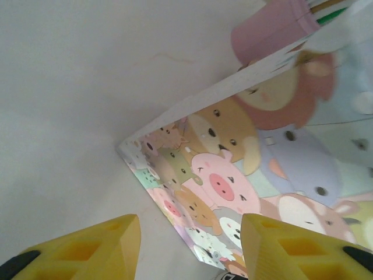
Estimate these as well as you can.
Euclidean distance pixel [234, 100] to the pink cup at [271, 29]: 355 mm
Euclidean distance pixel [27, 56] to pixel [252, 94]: 264 mm
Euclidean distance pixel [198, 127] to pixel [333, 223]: 102 mm
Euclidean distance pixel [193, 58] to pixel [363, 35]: 344 mm
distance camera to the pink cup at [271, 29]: 412 mm
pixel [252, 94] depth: 122 mm
